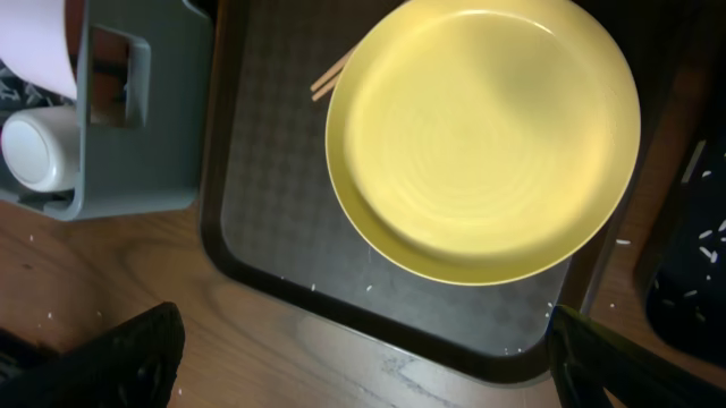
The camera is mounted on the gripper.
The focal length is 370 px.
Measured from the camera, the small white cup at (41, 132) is 24.0 centimeters away.
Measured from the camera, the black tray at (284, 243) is 30.5 centimeters away.
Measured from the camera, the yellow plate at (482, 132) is 24.0 centimeters away.
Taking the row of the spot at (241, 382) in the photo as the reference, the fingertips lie above it.
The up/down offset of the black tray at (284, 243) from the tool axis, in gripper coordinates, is 8.6 centimeters down.
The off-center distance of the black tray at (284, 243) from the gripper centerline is 6.4 centimeters to the left.
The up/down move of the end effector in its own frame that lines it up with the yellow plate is 1.3 centimeters up.
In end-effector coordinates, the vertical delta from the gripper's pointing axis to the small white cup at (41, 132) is 1.4 centimeters up.
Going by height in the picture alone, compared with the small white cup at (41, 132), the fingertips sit lower.
